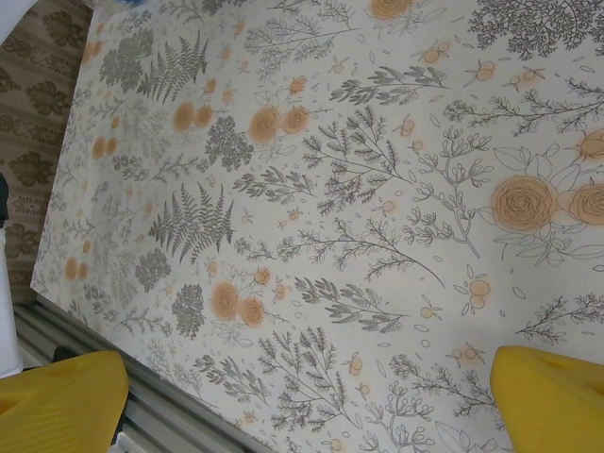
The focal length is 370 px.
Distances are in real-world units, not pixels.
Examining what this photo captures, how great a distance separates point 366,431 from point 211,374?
0.590 ft

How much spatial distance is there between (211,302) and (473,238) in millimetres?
276

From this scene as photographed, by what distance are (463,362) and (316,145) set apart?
0.735 feet

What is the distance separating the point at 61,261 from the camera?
623 mm

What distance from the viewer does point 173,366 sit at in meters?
0.428

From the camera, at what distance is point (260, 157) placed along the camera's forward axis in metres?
0.395

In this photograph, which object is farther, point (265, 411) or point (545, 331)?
point (265, 411)

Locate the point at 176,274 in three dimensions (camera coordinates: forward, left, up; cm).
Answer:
(44.8, 15.7, -5.8)

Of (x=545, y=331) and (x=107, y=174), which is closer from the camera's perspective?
(x=545, y=331)

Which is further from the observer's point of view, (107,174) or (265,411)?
(107,174)

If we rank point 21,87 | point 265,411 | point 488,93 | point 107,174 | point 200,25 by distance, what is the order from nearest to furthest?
point 488,93, point 265,411, point 200,25, point 107,174, point 21,87

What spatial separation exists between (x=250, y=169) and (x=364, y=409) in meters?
0.258

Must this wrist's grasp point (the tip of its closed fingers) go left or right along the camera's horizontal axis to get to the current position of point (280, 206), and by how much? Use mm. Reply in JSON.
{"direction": "left", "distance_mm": 25}

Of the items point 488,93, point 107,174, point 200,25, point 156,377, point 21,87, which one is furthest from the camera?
point 21,87

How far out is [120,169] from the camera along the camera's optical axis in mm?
555

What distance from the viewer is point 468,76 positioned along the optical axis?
0.284 m

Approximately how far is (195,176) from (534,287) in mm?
369

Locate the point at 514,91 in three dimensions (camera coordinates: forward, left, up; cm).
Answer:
(26.5, -15.2, 9.8)

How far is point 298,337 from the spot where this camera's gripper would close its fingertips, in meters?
0.254

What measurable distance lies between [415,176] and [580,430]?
0.247m

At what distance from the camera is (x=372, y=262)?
30.8cm

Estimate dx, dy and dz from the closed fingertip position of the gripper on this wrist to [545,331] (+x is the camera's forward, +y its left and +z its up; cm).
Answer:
(14.1, -15.4, -3.2)

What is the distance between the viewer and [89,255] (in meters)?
0.573

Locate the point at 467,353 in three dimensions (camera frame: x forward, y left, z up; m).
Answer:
(0.258, -0.115, -0.090)

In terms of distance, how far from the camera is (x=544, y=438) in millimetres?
75

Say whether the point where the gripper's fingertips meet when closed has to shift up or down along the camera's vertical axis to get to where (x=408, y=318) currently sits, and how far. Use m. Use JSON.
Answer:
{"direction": "down", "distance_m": 0.036}

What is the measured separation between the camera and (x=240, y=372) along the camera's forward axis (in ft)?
1.216
